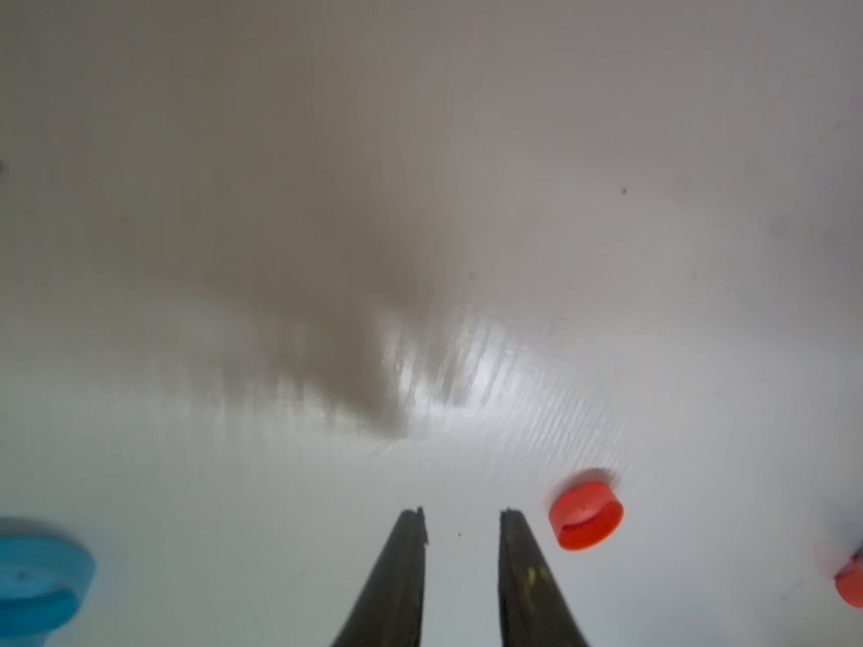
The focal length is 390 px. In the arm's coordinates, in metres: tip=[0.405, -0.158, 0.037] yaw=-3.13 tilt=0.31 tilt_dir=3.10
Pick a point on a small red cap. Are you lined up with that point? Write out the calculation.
Small red cap: pixel (586, 513)
Spot straight below the gripper: (440, 459)
Offset right in the image ≈ 0.053 m
Offset up in the image ≈ -0.040 m
Image right, in the arm's axes = (cos(yaw), sin(yaw)) = (cos(-3.13), sin(-3.13)) = (-1.000, -0.012)
Image up, in the arm's axes = (-sin(yaw), cos(yaw)) = (0.012, -1.000)
Move = offset right × image right + offset up × image up = 0.053 × (-1.000, -0.012) + (-0.040) × (0.012, -1.000) = (-0.053, 0.039) m
Target = tip + move = (0.405, -0.158) + (-0.053, 0.039) = (0.352, -0.119) m
Length of the move = √((-0.053)² + 0.039²) = 0.066 m
Lined up (within 0.02 m)? 0.066 ≥ 0.02, so no
